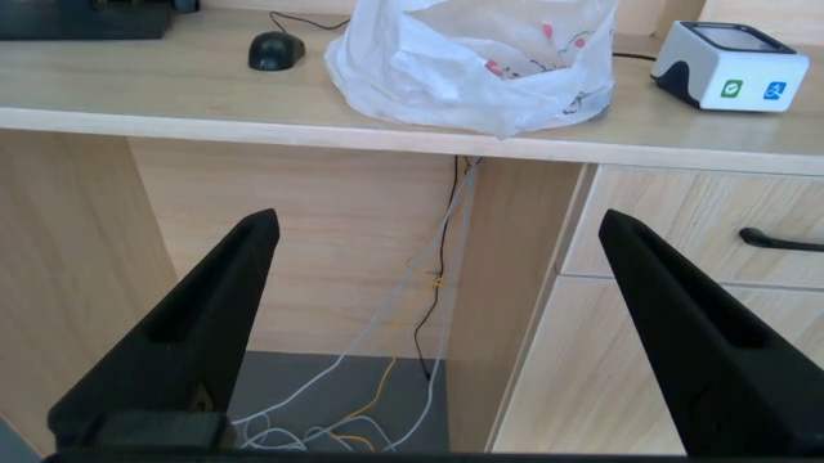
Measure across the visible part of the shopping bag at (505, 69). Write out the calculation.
Actual span: about 27.2 cm
Opposite edges: (327, 69), (612, 69)
Span in pixels = 612 - 327 = 285 px
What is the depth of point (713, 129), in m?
0.408
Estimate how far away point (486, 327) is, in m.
0.755
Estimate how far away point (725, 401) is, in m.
0.080
